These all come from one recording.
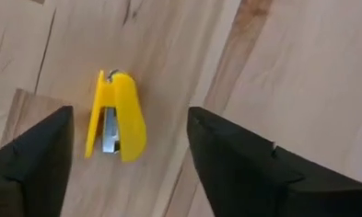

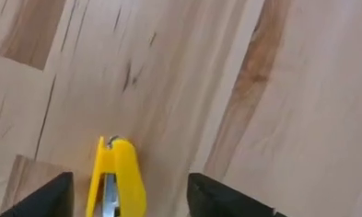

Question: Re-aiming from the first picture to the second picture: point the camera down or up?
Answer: up

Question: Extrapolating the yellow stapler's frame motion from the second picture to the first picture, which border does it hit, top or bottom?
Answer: top

